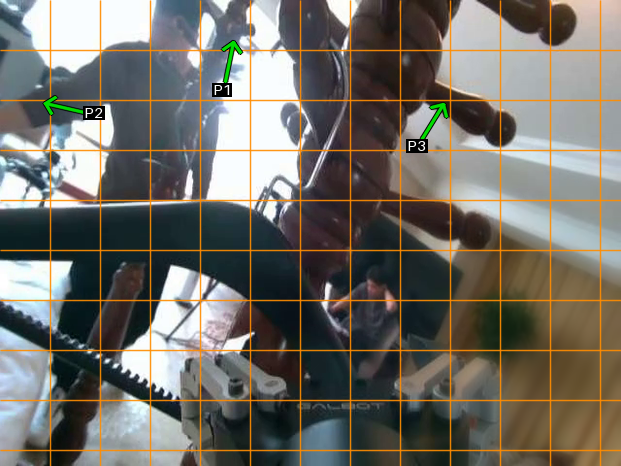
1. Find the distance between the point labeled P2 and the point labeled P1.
75.6 cm
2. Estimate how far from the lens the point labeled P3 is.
32.9 cm
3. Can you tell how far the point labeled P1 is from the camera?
102.6 cm
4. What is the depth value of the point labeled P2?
116.1 cm
